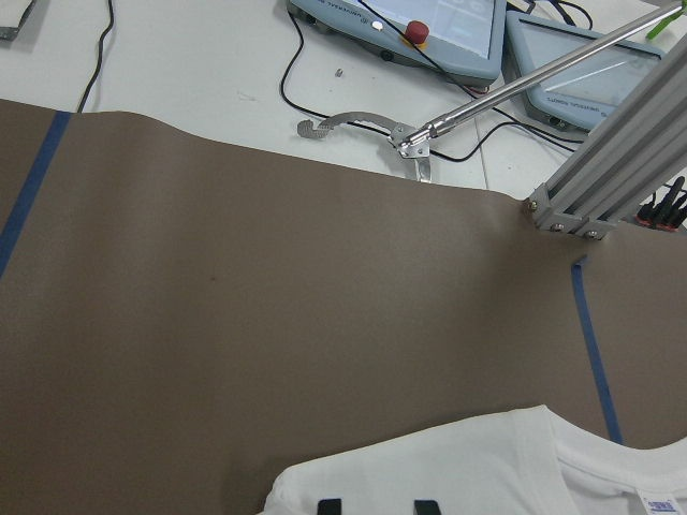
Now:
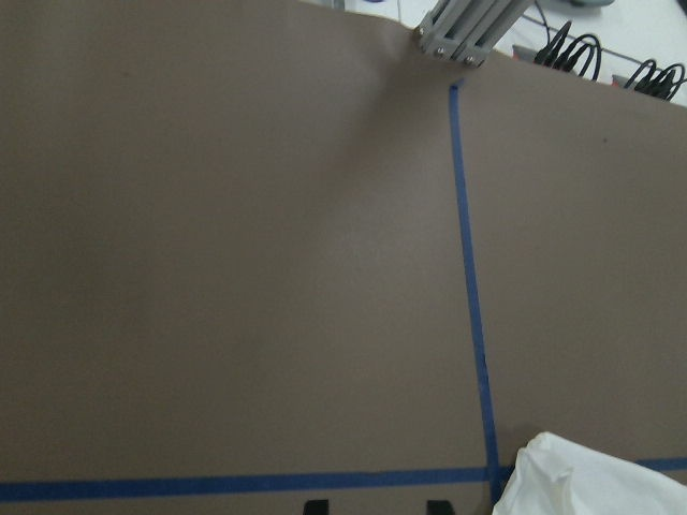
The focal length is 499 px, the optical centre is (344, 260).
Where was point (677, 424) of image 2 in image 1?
out of view
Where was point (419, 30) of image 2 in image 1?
[530, 204]
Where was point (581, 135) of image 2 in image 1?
out of view
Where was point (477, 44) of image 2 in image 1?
[600, 218]
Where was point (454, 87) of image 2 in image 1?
[577, 265]
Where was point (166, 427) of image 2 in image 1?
out of view
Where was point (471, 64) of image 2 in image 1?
[592, 238]
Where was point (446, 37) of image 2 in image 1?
[565, 212]
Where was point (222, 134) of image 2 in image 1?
[320, 344]
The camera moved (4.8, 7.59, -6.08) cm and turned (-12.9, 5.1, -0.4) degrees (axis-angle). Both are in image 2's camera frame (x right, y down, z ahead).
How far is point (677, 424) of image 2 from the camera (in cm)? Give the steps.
Match in image 1: out of view, so can't triangulate
Depth by eye: about 43.4 cm
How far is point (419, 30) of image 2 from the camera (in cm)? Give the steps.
Match in image 1: (530, 204)
Lens distortion: small
With the camera's turn undone = (530, 204) rotated by (12.9, -5.1, 0.4) degrees = (490, 90)
Disparity in x = 490 - 419 = 71 px
Pixels from centre = 490 - 344 = 146 px
Depth = (focal length * move right - pixels from centre * move ahead) / disparity = (499 * 4.8 - 146 * (-6.08)) / 71 = (2395.2 - (-887.68)) / 71 = 3282.88 / 71 = 46.2 cm
